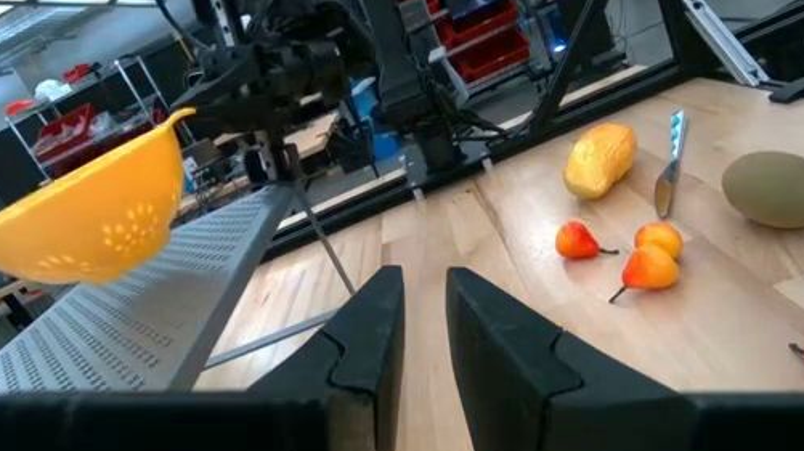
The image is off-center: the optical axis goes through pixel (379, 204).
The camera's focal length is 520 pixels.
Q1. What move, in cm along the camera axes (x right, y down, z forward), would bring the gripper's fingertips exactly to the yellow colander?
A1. (-19.9, -0.1, 21.2)

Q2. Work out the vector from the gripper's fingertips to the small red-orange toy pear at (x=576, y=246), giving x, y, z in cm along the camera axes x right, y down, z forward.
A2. (15.6, 1.7, 32.8)

